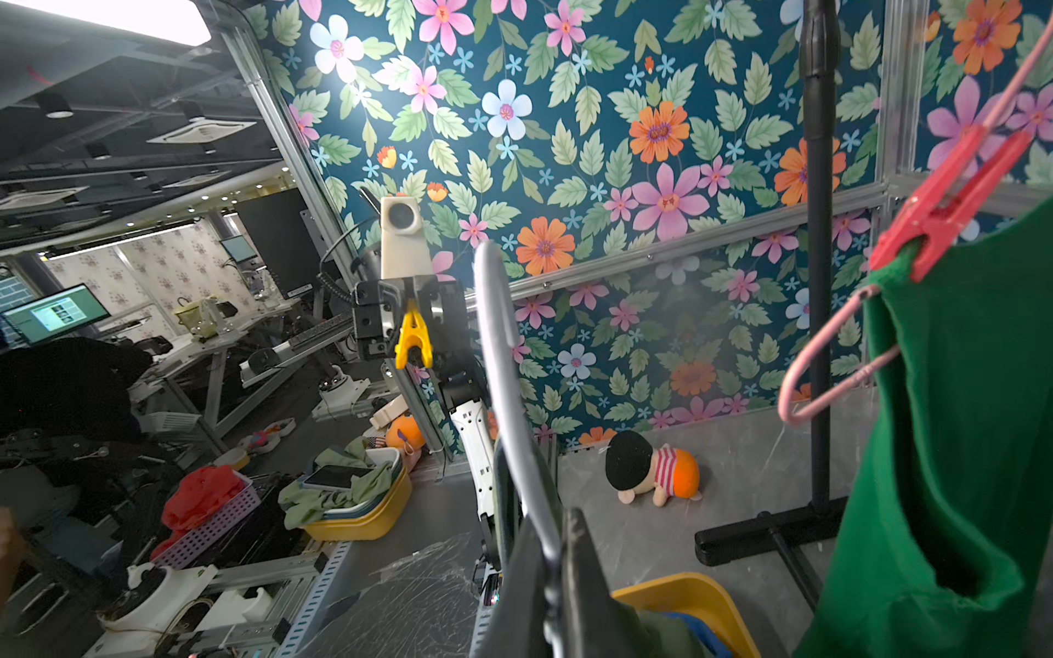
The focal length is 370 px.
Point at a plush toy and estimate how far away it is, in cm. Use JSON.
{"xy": [641, 469], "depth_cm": 70.4}
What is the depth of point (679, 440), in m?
0.832
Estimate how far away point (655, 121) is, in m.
0.651
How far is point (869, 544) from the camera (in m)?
0.261
